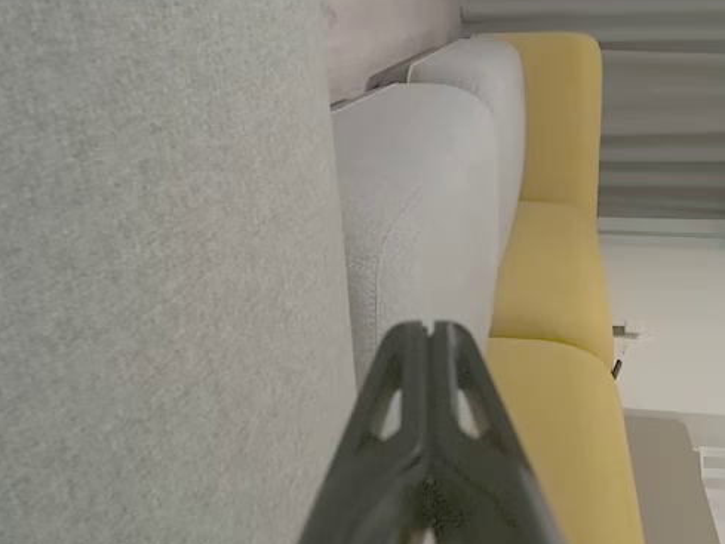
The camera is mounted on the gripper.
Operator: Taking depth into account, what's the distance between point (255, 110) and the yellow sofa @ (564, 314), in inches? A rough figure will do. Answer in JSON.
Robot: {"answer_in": 66}
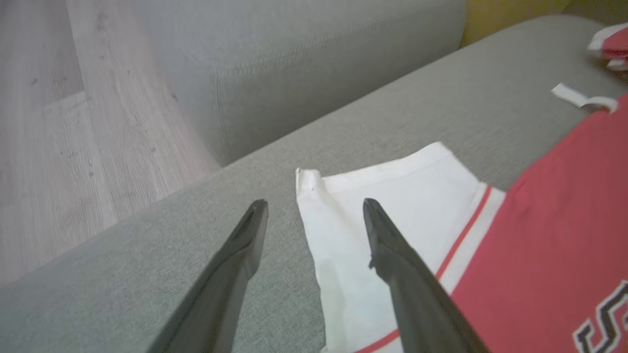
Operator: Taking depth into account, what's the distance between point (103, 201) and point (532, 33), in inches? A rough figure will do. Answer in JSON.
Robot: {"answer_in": 35}
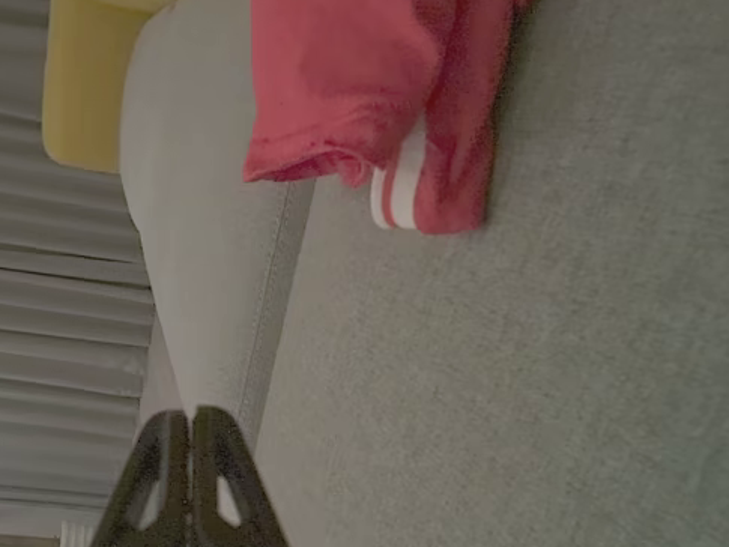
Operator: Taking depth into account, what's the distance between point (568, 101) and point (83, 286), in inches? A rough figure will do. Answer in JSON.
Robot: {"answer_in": 146}
